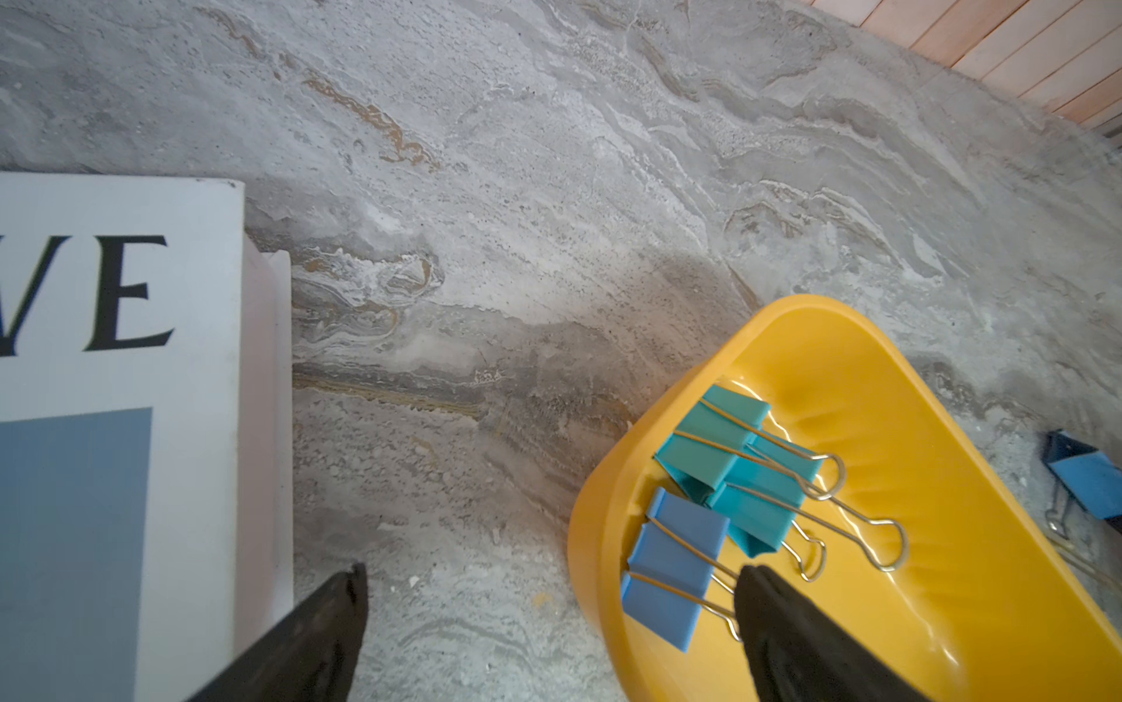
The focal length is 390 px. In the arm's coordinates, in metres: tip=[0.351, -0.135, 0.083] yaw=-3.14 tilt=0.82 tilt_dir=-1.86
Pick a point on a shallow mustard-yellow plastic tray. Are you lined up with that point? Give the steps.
Shallow mustard-yellow plastic tray: pixel (880, 364)
Where the gripper would land if lowered vertically: (503, 541)
Offset right in the picture ≈ 0.134 m
Offset up in the picture ≈ 0.061 m
Picture right, in the arm's axes = (cos(yaw), sin(yaw)) = (cos(-3.14), sin(-3.14)) = (-1.000, -0.002)
Picture up, in the arm's axes = (-sin(yaw), cos(yaw)) = (0.002, -1.000)
Move = offset right * picture right + offset up * picture up = 0.134 * (-1.000, -0.002) + 0.061 * (0.002, -1.000) = (-0.134, -0.061) m
New position = tip + move = (0.351, -0.135) + (-0.134, -0.061) = (0.217, -0.196) m
Distance to move = sqrt((-0.134)^2 + (-0.061)^2) = 0.147 m
Lined up (within 0.02 m)? 0.147 >= 0.02, so no
